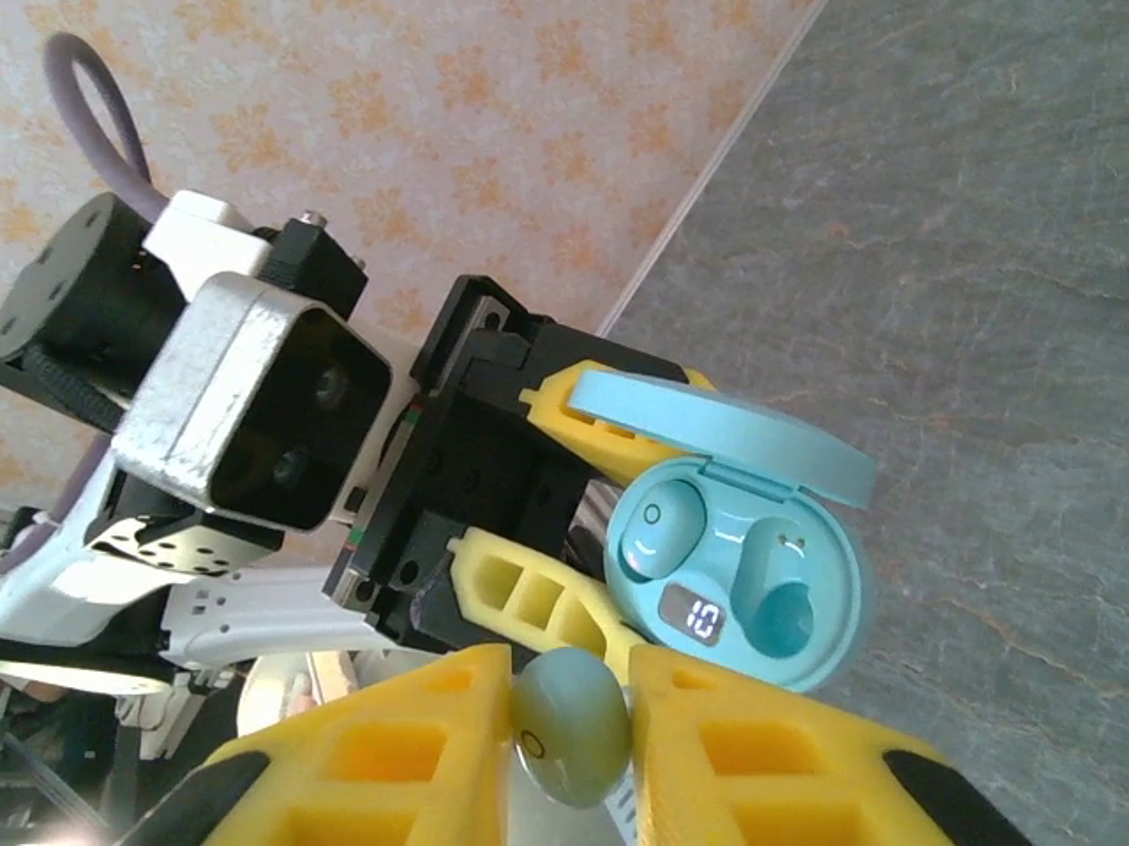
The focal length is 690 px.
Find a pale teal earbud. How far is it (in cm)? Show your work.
Location: (567, 727)
Edge pixels: (564, 647), (582, 808)
Apparent size = √((582 − 564)² + (808 − 647)²) = 162 px
Real size ≈ 2.0 cm
Depth = focal length × real size ÷ apparent size = 690 × 2.0 ÷ 162 = 8.5 cm
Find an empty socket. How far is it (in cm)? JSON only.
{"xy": [775, 596], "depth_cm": 13.0}
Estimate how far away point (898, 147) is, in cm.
49.8
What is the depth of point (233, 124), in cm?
54.7
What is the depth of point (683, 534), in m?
0.142
